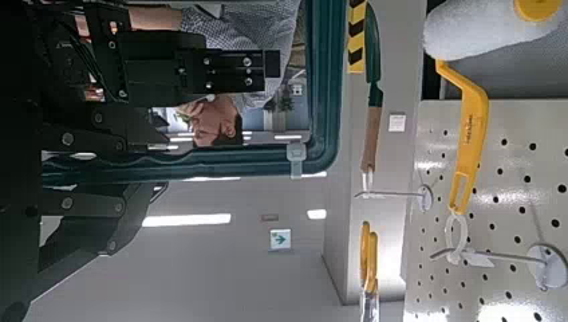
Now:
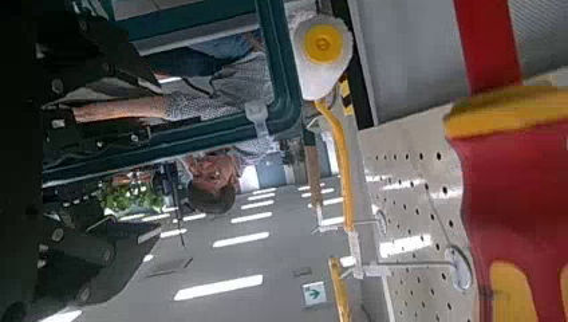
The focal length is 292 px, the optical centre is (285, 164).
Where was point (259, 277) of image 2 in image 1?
[227, 216]
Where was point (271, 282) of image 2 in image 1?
[238, 222]
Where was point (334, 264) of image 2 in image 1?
[372, 233]
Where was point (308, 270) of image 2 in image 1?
[276, 216]
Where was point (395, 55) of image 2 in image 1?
hidden
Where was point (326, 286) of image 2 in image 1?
[292, 234]
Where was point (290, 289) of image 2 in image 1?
[256, 231]
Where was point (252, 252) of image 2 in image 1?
[223, 192]
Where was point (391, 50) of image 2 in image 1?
hidden
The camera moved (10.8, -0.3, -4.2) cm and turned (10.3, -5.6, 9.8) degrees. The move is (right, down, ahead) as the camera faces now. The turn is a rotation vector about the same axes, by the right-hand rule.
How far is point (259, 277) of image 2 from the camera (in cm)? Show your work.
In image 1: (227, 216)
Lens distortion: small
With the camera's turn undone = (227, 216) rotated by (-10.3, 5.6, -9.8) degrees = (268, 278)
Parallax in x = 268 - 259 = 9 px, too small to triangulate
Depth by eye ~ 319.8 cm
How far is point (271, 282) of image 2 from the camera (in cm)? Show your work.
In image 1: (238, 222)
Lens distortion: small
With the camera's turn undone = (238, 222) rotated by (-10.3, 5.6, -9.8) degrees = (281, 283)
Parallax in x = 281 - 271 = 10 px
Pixels from centre = 281 - 285 = -4 px
Depth = (focal length * move right - pixels from centre * move ahead) / parallax = (292 * 10.8 - (-4) * (-4.2)) / 10 = (3153.6 - 16.8) / 10 = 3136.8 / 10 = 313.7 cm
